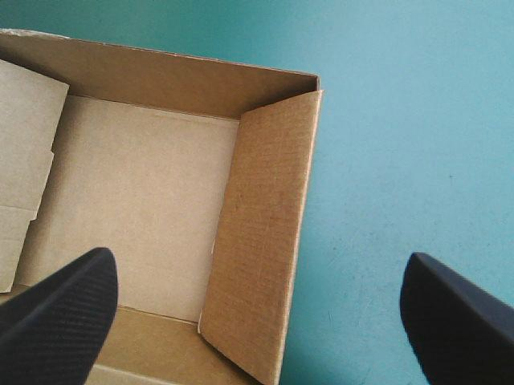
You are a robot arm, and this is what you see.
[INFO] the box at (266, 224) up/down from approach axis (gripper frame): down: 50 millimetres
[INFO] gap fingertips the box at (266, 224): 138 millimetres
